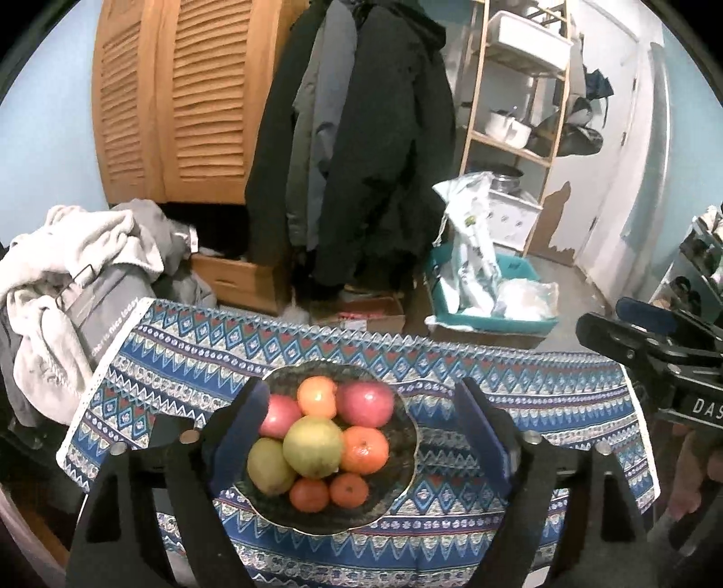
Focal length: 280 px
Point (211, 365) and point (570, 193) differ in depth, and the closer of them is point (211, 365).
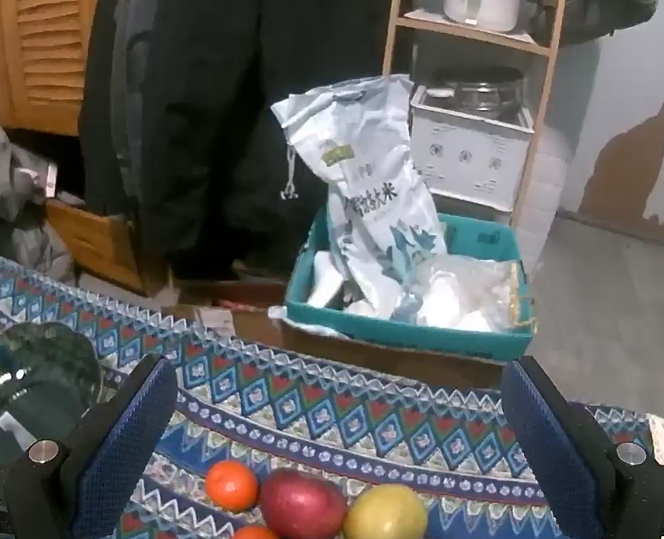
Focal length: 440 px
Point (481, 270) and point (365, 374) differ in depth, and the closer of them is point (365, 374).
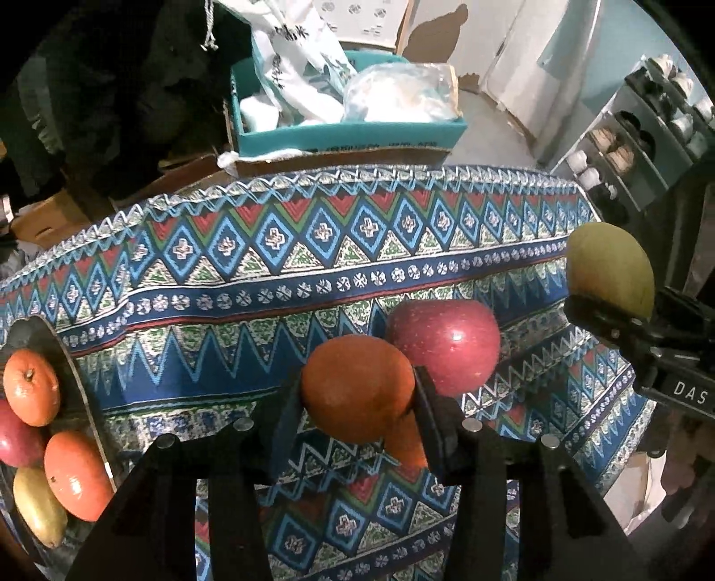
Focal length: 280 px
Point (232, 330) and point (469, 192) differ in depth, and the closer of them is point (232, 330).
